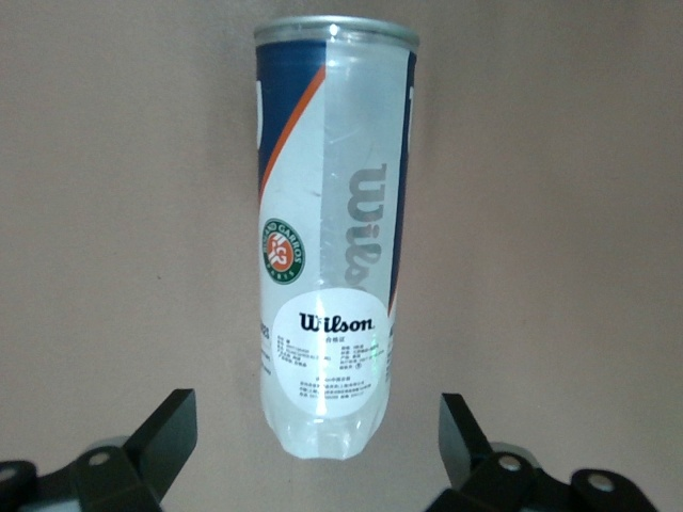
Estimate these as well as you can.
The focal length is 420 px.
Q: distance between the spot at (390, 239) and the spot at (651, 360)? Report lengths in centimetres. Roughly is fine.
24cm
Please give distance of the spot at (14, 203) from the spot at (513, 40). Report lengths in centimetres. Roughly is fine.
30cm
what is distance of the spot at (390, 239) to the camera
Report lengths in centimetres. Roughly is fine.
19cm
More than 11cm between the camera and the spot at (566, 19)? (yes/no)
yes
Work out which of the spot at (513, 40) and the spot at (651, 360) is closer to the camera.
the spot at (513, 40)
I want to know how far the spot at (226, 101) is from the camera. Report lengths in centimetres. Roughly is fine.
23cm
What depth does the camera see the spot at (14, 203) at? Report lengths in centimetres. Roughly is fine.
24cm
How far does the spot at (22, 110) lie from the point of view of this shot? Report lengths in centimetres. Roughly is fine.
22cm
